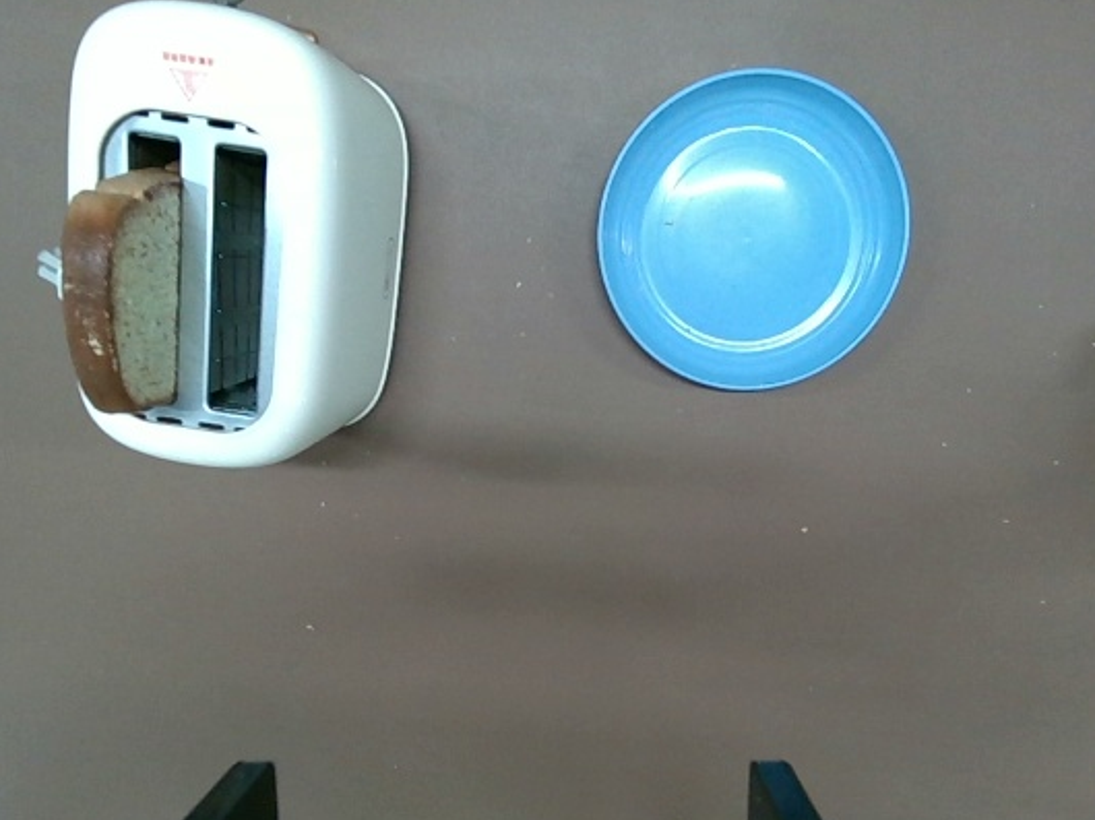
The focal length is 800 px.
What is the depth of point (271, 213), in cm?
38.0
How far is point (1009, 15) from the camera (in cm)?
49.8
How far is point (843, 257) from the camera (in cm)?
52.7
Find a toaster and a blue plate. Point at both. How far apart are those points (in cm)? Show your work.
Toaster: pixel (286, 145), depth ≈ 37.4 cm
Blue plate: pixel (755, 203), depth ≈ 52.1 cm
Offset across the image ≈ 25.6 cm
Depth offset = 52.1 - 37.4 = 14.7 cm
Total distance = sqrt(offset across the image^2 + depth offset^2) = sqrt(25.6^2 + 14.7^2) = 29.5 cm
